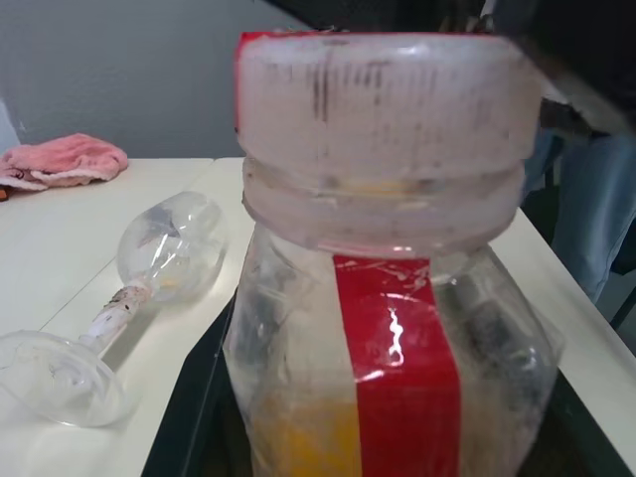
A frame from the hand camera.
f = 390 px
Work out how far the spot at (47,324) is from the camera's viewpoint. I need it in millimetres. Approximately 299 millimetres.
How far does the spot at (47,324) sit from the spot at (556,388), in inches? It's about 13.5 inches.
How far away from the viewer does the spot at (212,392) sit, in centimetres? The spot at (212,392) sits about 6.0 centimetres away.
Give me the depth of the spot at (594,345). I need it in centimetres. About 26.2 centimetres from the camera.
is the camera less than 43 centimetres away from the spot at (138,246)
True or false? True
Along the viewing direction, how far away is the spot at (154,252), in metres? The spot at (154,252) sits about 0.286 metres away.
